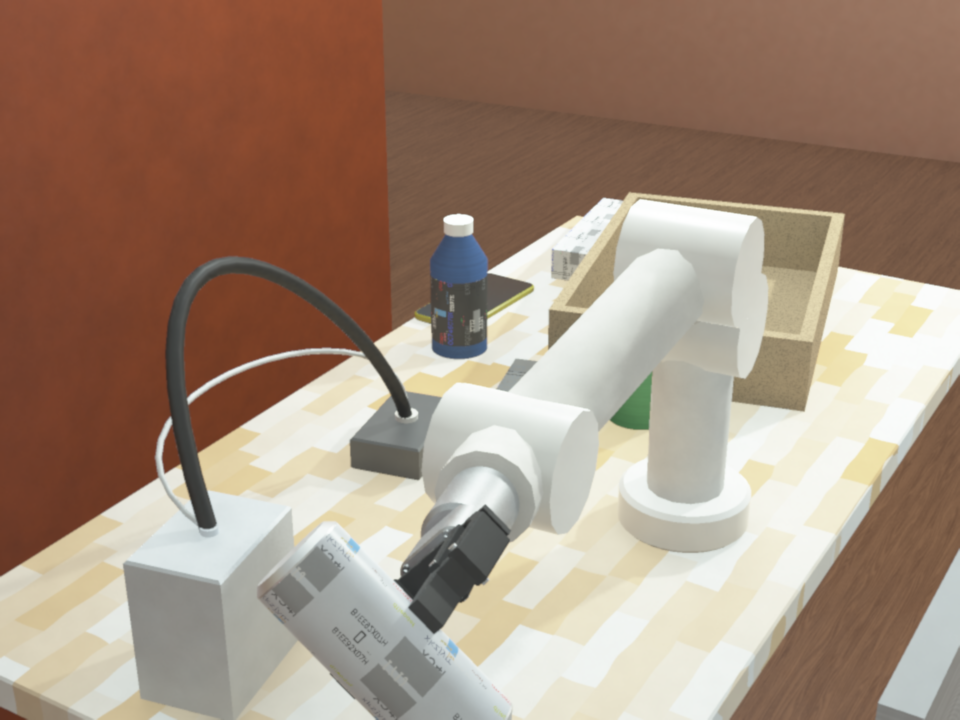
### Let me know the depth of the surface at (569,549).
The depth is 3.8 ft.

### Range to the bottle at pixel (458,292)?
The bottle at pixel (458,292) sits about 4.7 ft away.

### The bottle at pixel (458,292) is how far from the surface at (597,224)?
It's about 1.2 ft.

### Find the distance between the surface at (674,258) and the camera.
It's about 3.3 ft away.

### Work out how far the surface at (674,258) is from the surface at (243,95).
That's roughly 2.8 ft.

